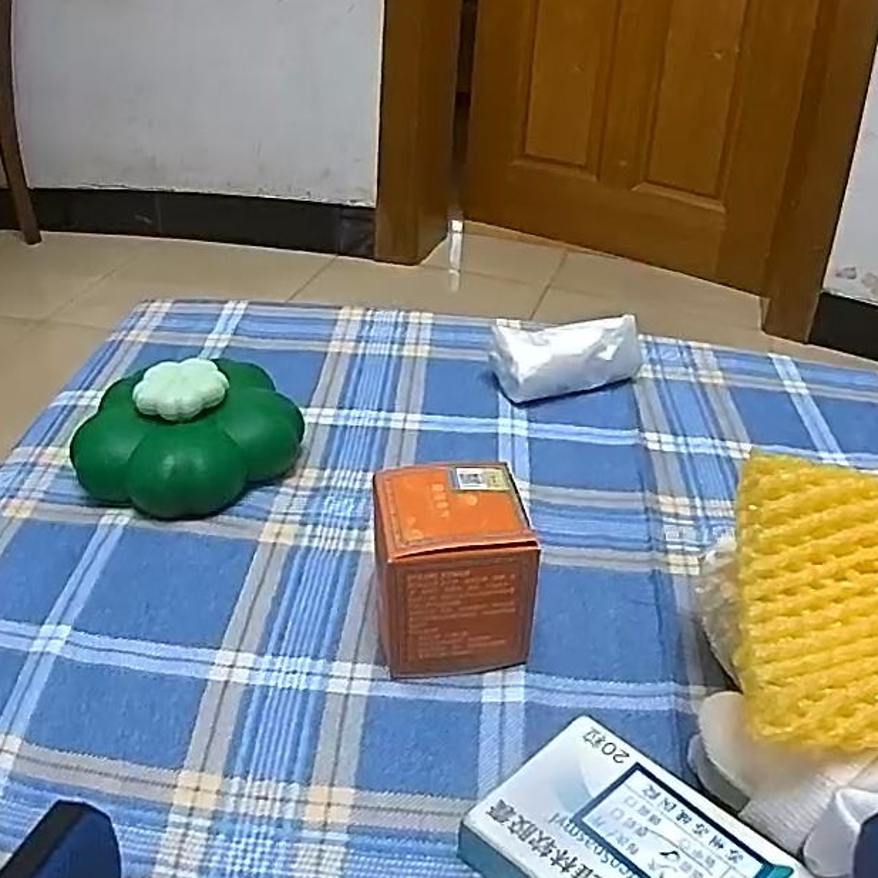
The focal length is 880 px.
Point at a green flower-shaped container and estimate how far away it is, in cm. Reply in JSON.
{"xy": [185, 437], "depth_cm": 31.9}
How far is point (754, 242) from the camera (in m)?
1.870
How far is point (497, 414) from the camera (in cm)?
39.7
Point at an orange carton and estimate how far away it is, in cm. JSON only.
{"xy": [456, 569], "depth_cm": 24.7}
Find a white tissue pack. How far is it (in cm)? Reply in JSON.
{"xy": [564, 353], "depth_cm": 40.1}
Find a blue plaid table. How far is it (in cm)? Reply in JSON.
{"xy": [245, 756], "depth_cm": 24.5}
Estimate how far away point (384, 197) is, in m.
1.834
